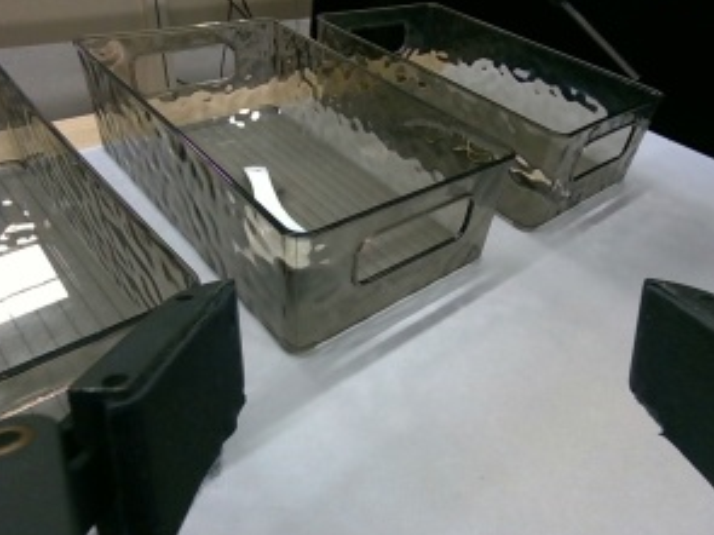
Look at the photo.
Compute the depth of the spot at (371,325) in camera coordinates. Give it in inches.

11.3

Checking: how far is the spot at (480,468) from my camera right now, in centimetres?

22.6

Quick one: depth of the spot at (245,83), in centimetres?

45.3

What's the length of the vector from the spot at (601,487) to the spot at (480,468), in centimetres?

5.4

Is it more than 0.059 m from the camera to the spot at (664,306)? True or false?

True

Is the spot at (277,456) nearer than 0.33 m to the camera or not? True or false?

True

